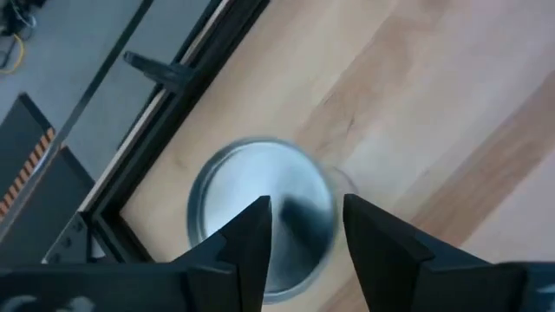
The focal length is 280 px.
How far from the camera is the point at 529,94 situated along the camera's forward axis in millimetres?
169

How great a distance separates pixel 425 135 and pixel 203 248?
0.17 metres

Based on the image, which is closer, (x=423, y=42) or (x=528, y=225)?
(x=528, y=225)

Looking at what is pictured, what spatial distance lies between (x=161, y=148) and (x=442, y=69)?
23.7cm

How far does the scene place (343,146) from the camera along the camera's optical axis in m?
0.20

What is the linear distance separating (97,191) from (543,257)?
0.34m

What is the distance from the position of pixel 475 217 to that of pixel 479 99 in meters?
0.07

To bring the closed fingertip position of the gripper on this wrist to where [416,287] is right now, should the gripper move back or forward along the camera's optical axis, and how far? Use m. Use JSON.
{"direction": "back", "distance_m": 0.050}

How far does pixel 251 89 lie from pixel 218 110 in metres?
0.03

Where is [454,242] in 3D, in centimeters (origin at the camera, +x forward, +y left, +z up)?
(17.3, -10.8, -5.2)

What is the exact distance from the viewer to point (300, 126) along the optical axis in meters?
0.22

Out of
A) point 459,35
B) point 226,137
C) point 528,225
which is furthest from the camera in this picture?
point 226,137

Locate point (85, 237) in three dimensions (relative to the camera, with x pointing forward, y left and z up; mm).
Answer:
(261, 183, -74)

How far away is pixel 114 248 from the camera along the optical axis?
25.1cm

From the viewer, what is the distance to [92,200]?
0.27m

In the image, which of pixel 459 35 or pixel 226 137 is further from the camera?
pixel 226 137

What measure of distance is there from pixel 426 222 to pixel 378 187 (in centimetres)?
3.6

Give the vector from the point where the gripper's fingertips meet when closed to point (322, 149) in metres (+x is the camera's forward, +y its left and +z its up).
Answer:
(0.100, -0.021, 0.026)

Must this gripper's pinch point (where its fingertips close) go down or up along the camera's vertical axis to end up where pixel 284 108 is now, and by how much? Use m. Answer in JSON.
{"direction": "up", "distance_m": 0.059}

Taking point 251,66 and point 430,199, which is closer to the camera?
point 430,199

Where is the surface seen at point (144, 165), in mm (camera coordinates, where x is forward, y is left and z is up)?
(262, 127, -6)

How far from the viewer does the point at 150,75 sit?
0.803 feet

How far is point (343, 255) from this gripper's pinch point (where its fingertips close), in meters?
0.10

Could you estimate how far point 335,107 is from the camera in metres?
0.21

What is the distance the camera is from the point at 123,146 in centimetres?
26.2

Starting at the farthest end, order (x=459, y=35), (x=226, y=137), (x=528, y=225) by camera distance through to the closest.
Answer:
1. (x=226, y=137)
2. (x=459, y=35)
3. (x=528, y=225)

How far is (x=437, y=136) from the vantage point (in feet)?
0.60
